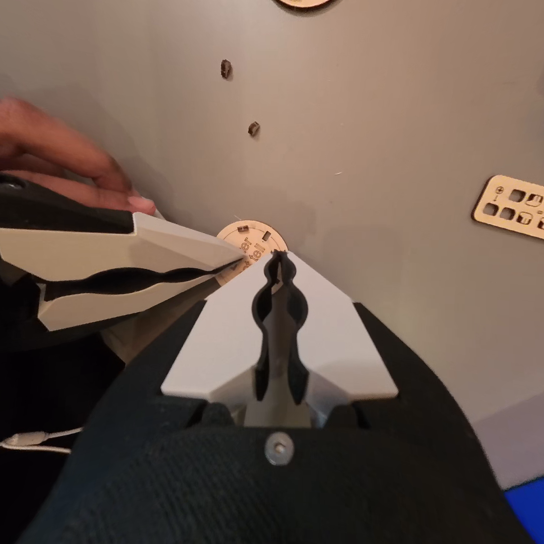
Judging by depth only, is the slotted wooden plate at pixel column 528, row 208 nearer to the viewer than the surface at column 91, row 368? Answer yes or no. Yes
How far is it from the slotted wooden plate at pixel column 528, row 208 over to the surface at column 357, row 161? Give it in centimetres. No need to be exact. Straight line: 10 cm.
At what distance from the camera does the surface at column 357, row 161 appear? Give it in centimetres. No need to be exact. The depth is 14 cm.
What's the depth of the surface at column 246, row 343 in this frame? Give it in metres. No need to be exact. It's roughly 0.08 m from the lens.
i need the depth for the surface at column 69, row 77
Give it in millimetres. 154 mm, roughly.
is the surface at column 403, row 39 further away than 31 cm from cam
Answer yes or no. No
